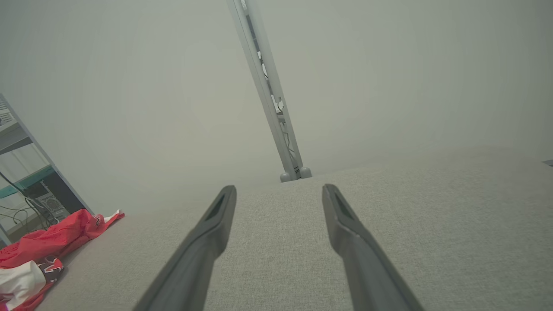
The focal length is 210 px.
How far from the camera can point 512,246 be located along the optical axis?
0.20 meters

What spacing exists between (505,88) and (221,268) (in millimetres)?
845

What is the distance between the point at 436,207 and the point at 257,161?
576mm

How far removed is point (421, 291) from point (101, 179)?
1.13m

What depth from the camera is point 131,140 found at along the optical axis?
79.3 centimetres

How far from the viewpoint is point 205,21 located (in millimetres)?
597

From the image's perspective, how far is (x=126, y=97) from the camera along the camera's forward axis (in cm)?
72.1

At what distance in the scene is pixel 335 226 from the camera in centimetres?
8.7

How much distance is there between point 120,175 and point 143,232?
0.57 meters

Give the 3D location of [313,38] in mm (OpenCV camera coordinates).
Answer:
(105, -328, 590)

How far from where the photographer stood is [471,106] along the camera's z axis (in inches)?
23.77

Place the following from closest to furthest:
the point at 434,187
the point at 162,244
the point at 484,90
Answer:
the point at 434,187
the point at 162,244
the point at 484,90

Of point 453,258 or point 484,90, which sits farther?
point 484,90

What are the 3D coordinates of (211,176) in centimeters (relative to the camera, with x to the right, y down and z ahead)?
(-25.0, 8.3, 82.5)

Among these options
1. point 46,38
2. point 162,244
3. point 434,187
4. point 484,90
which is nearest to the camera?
point 434,187

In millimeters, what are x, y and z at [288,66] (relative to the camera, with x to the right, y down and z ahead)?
(38, -264, 633)

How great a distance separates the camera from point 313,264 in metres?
0.24

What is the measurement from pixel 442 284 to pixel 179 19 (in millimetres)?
783

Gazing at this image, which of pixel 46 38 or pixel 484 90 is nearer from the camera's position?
pixel 484 90

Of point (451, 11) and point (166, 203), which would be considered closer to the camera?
point (451, 11)

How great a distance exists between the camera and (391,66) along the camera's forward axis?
592mm

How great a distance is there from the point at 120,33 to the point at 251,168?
0.59 m

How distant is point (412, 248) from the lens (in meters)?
0.23
